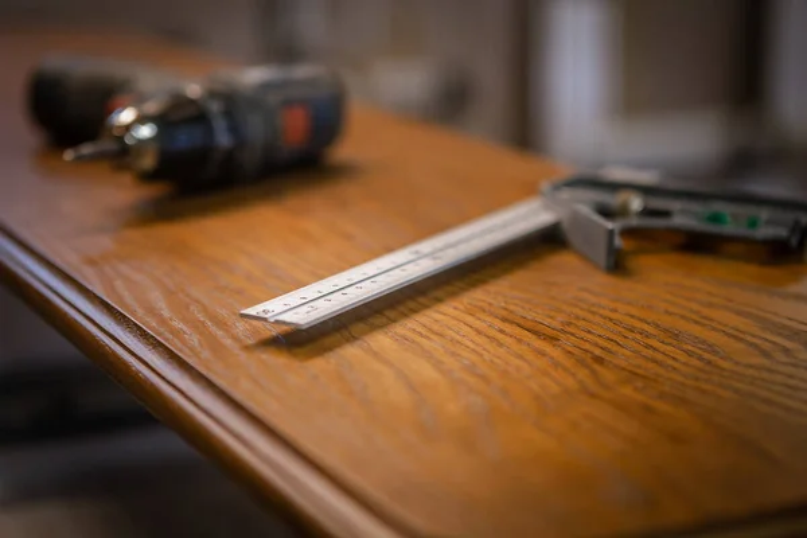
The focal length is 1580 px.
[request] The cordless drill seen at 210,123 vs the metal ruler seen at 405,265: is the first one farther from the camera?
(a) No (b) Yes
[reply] (b) Yes
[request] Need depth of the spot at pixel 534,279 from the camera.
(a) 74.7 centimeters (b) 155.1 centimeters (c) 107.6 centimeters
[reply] (a) 74.7 centimeters
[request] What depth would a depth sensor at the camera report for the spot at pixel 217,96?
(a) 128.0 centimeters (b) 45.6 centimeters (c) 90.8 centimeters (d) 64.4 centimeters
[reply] (c) 90.8 centimeters
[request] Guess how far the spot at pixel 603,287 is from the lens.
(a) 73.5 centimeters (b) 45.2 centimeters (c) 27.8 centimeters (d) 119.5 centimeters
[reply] (a) 73.5 centimeters
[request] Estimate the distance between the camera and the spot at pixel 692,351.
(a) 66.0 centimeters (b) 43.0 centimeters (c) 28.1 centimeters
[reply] (a) 66.0 centimeters
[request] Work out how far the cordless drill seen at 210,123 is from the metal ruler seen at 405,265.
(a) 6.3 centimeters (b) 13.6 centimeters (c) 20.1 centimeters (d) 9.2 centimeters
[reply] (c) 20.1 centimeters
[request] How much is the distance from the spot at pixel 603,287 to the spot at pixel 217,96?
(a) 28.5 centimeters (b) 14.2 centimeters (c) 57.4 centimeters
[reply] (a) 28.5 centimeters
